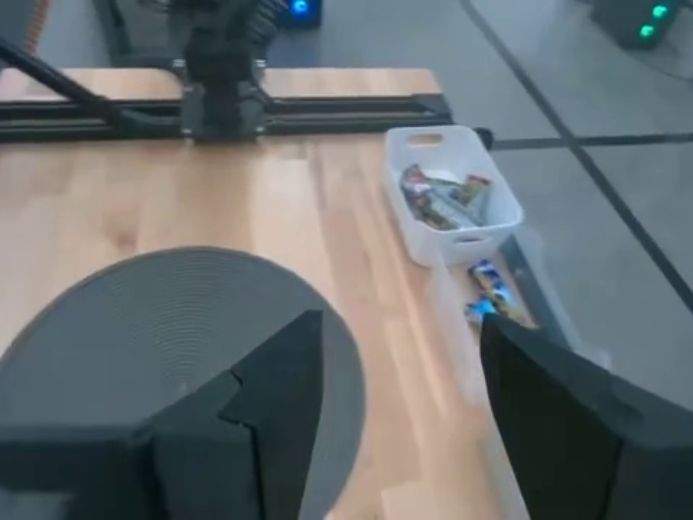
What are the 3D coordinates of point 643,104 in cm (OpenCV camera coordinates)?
(167.1, -87.3, 254.7)

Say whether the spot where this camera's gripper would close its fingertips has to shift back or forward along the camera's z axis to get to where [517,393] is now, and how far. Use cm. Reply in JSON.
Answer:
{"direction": "back", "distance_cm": 2.7}

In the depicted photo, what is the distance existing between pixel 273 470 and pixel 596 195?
2.280m

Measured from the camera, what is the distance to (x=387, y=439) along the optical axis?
18.73 inches

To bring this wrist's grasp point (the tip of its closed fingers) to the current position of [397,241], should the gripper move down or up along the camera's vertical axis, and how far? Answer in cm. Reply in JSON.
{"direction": "up", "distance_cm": 4.3}

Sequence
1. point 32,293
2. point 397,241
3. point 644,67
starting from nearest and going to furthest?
point 32,293, point 397,241, point 644,67

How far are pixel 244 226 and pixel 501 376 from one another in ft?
1.850

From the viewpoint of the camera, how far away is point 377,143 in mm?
759

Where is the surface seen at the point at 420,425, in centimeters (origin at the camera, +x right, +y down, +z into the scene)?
(7.9, 17.4, 48.9)

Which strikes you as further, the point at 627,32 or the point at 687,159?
the point at 627,32

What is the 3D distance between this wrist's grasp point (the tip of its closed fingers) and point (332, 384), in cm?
41.1

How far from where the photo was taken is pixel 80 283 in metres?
0.543

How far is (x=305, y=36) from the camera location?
8.429 ft

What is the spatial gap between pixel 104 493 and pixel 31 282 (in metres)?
0.612

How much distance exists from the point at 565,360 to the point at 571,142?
2501mm

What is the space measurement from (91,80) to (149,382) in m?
0.548

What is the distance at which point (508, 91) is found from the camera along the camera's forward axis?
2.476 meters

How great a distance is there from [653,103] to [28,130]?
2.982 m

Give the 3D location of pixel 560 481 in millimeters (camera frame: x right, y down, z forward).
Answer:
(32, 33, 69)

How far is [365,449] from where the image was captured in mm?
468

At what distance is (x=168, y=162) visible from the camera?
0.681m

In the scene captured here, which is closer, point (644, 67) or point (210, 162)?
point (210, 162)

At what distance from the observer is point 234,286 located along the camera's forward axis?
565mm

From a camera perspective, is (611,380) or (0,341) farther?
(0,341)

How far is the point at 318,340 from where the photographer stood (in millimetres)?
91

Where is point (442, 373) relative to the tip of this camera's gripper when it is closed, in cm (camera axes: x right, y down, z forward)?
(9.6, 11.1, 41.7)

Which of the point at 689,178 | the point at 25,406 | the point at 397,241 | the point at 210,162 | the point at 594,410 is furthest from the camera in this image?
the point at 689,178
